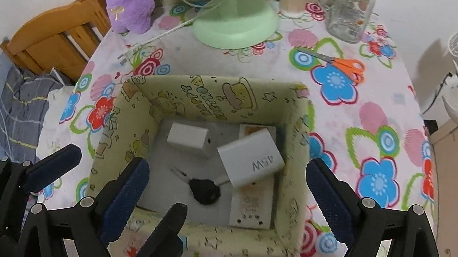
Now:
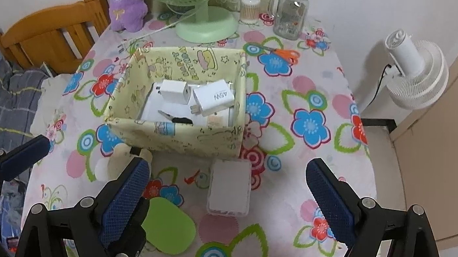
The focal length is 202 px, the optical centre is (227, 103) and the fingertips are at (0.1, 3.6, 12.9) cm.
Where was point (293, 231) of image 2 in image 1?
out of view
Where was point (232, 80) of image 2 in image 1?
[279, 124]
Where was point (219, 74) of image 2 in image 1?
[259, 115]
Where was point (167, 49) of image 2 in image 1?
[173, 79]
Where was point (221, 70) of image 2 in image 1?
[263, 111]
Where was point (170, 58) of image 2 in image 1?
[178, 93]
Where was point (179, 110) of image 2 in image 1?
[199, 168]
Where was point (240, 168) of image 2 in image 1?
out of view
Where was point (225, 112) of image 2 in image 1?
[268, 180]
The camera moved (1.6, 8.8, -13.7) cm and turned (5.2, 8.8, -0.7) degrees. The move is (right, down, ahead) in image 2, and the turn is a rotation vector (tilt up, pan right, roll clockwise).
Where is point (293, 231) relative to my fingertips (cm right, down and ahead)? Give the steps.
Same point in image 1: out of view, so can't triangulate
Depth by eye ≈ 24.9 cm
Right of the camera ≈ 9.9 cm
Down from the camera ≈ 19.3 cm
Offset = (right, down, depth) - fingertips = (9.9, 19.3, 24.9) - (0.1, 3.6, 12.9) = (9.8, 15.7, 12.0) cm
If I closed now, would that point be between the fingertips? no
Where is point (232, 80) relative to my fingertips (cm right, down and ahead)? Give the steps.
Same point in image 1: (279, 124)
Lens distortion: small
With the camera's turn undone = (279, 124) rotated by (-5.2, -8.8, 0.7) degrees = (247, 142)
Shift in y = 142 - 80 = 62 px
Pixels from centre = 142 - 103 = 39 px
Depth = (focal length · move down - pixels from centre · move ahead) / shift = (202 · 8.8 - 39 · (-13.7)) / 62 = (1777.6 - (-534.3)) / 62 = 2311.9 / 62 = 37.3 cm
Right of the camera = (x - centre x) · depth / focal length = (232 - 227) · 37.3 / 202 = 0.9 cm
Down from the camera = (y - centre y) · depth / focal length = (80 - 103) · 37.3 / 202 = -4.2 cm
Offset = (right, down, depth) - fingertips = (0.9, -4.2, 37.3) - (0.1, 3.6, 12.9) = (0.8, -7.8, 24.4) cm
If I closed now, would that point be between the fingertips? no
